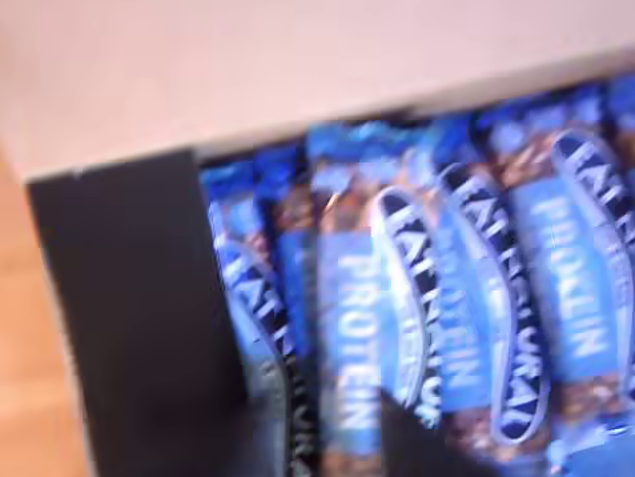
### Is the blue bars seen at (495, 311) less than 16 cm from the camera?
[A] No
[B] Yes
[A]

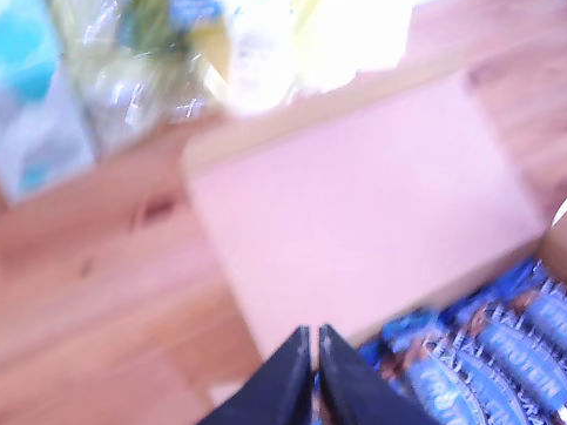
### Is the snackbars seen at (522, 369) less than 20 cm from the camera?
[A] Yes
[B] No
[B]

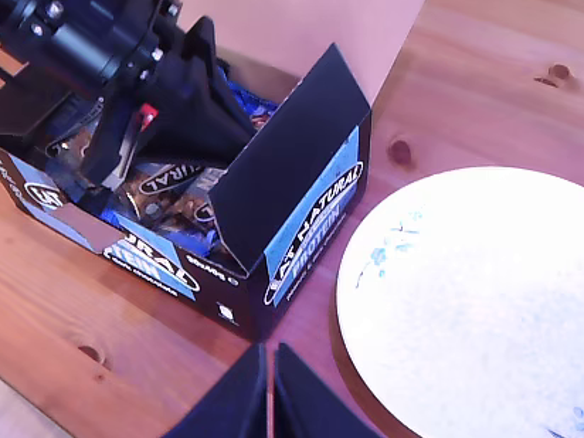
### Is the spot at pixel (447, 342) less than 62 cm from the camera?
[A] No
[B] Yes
[B]

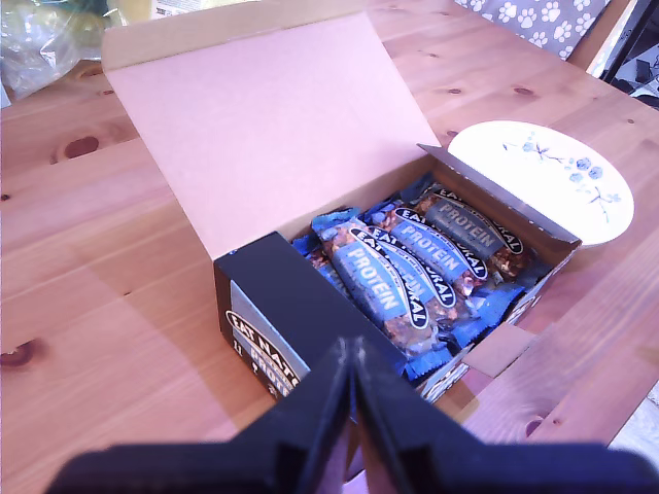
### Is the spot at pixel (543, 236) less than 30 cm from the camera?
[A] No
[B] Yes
[A]

